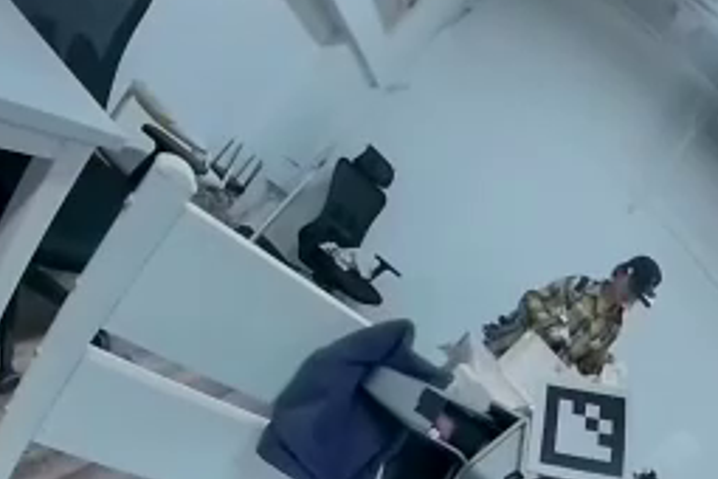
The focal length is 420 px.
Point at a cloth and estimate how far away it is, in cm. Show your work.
Location: (328, 438)
Endpoints: (303, 366), (401, 437)
Apparent size = √((401 - 303)² + (437 - 366)²) = 121 px
Actual size ≈ 9.5 cm
Depth = focal length · actual size / apparent size = 420 · 9.5 / 121 = 33.0 cm
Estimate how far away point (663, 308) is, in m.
2.241
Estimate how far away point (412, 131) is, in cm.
274.7
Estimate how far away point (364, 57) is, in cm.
233.8
